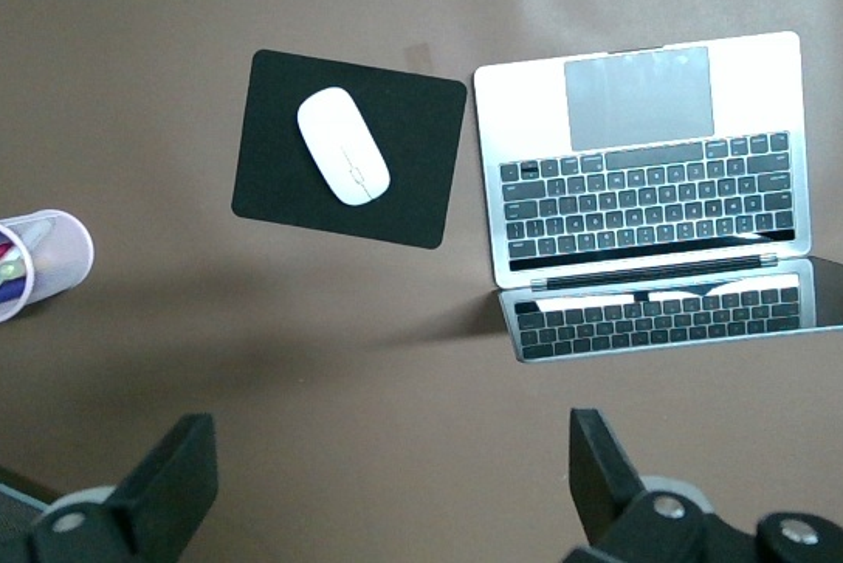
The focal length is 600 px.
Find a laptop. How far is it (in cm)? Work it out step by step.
Position in the image: (648, 168)
Endpoints: (489, 216), (806, 180)
Apparent size = √((806 - 489)² + (216 - 180)²) = 319 px
True size ≈ 30.1 cm
Depth = focal length · true size / apparent size = 600 · 30.1 / 319 = 56.6 cm
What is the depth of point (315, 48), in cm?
56.6
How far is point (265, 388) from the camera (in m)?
0.596
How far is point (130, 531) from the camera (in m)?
0.110
